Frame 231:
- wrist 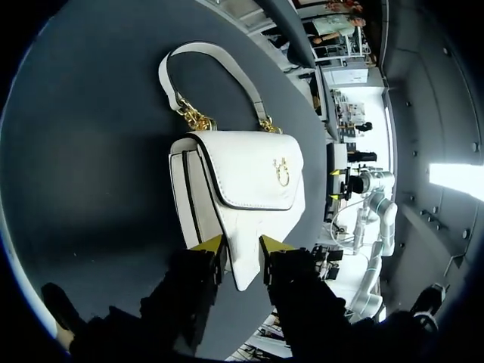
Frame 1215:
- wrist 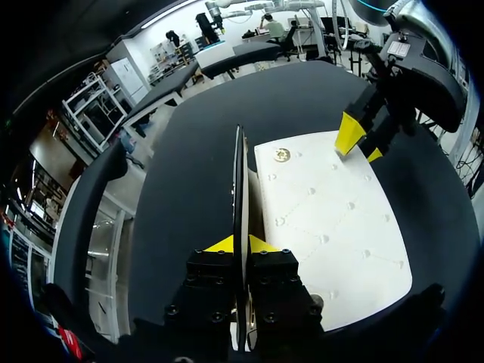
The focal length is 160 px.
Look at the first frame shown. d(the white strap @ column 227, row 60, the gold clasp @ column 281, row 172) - 17 cm
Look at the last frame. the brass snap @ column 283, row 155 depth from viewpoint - 19 cm
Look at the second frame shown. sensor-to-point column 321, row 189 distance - 15 cm
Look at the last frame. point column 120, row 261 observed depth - 118 cm
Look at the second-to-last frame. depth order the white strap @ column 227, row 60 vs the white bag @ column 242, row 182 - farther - The white strap
